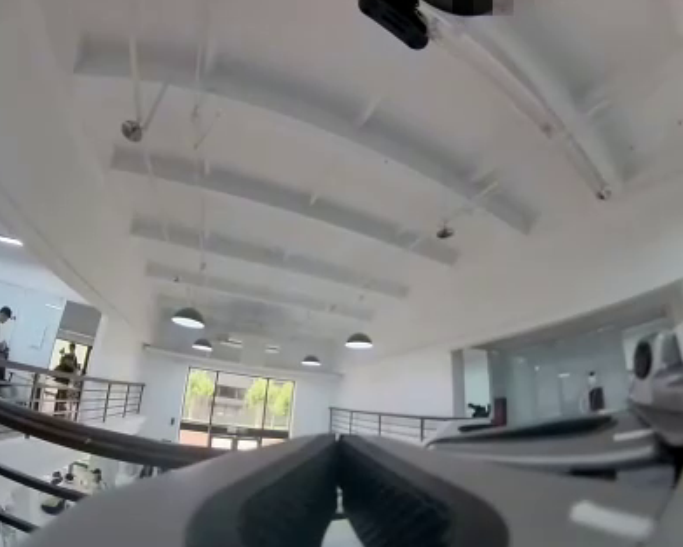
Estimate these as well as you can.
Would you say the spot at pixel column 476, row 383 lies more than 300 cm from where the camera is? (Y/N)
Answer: Y
